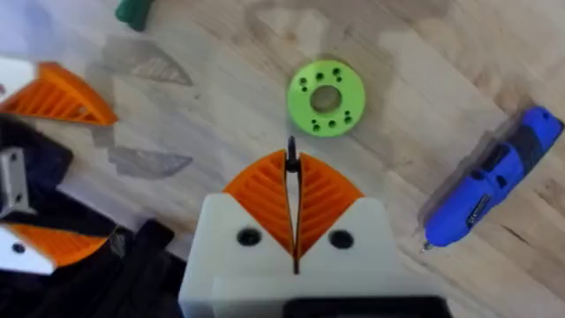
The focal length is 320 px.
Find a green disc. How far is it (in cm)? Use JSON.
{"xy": [327, 74], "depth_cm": 35.7}
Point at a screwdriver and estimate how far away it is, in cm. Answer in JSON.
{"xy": [483, 188], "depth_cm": 38.6}
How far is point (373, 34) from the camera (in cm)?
35.7
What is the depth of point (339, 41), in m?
0.36
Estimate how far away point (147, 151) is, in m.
0.43
